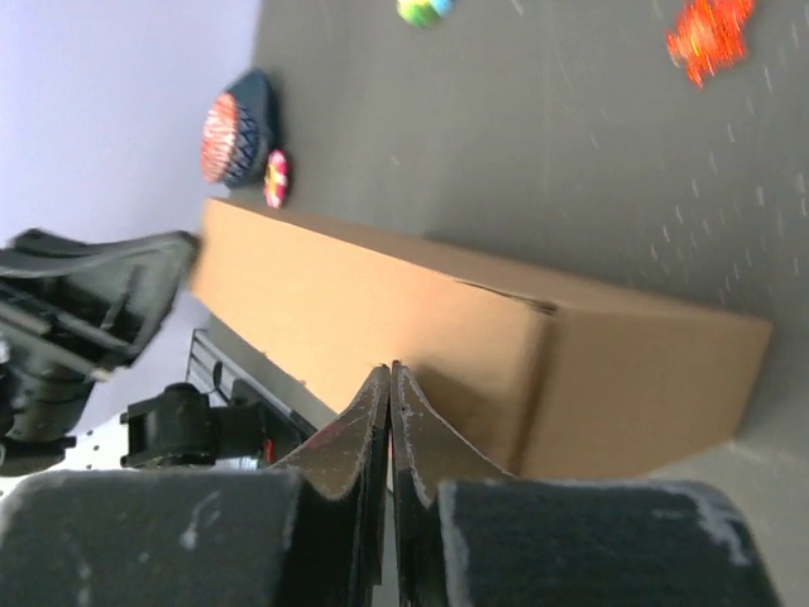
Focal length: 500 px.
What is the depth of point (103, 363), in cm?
30.2
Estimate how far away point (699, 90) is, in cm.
26.4
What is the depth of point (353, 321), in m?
0.172
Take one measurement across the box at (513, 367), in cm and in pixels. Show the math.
Real span ≈ 29.9 cm
Endpoints: (193, 290), (738, 421)
Apparent span = √((738 - 193)² + (421 - 290)²) = 561 px
